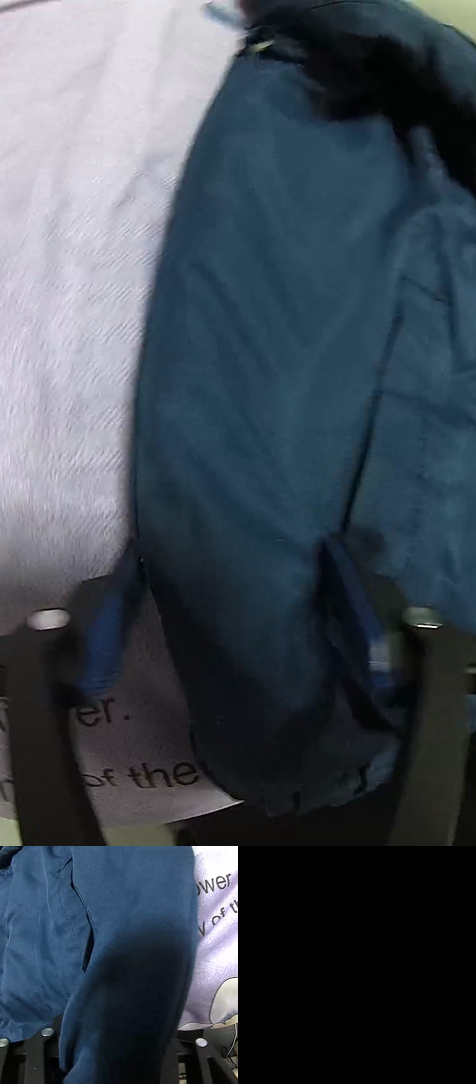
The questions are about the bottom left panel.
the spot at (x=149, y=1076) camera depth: 54 millimetres.
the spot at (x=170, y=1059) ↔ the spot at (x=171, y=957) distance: 46 millimetres.
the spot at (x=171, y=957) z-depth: 64 millimetres.
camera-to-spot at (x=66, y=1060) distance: 64 millimetres.
